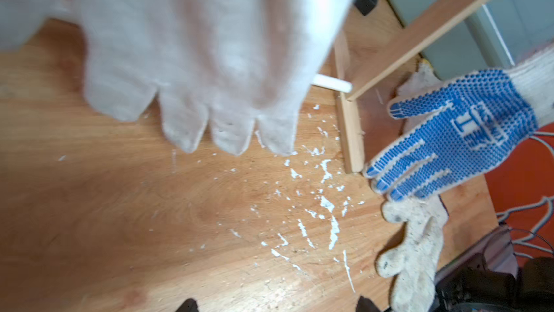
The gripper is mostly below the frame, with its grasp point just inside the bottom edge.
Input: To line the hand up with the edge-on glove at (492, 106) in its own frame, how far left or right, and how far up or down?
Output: 21.8 centimeters right, then 5.2 centimeters up.
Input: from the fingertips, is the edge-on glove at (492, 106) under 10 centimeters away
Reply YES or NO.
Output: NO.
